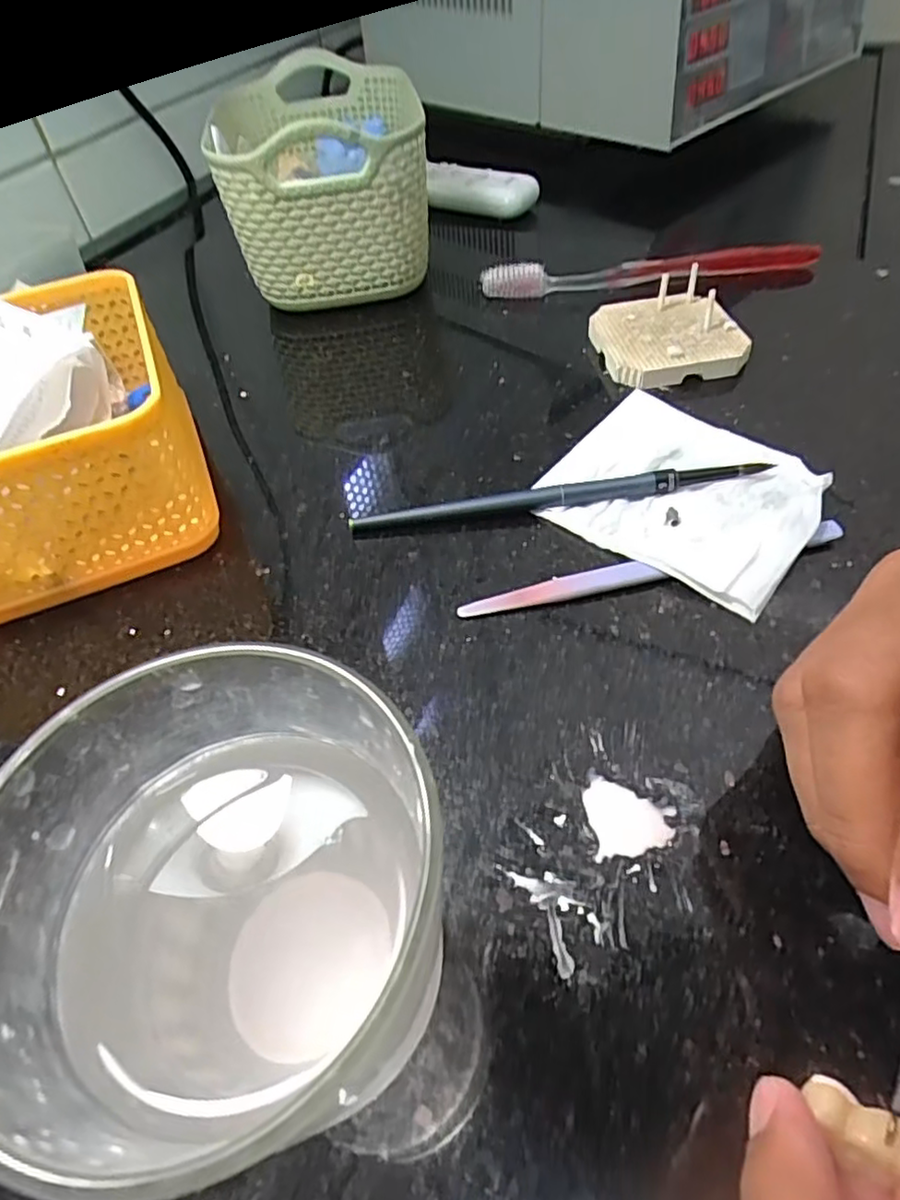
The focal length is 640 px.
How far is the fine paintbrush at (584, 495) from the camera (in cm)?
25.5
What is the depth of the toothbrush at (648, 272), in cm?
36.4
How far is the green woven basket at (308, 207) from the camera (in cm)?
38.8
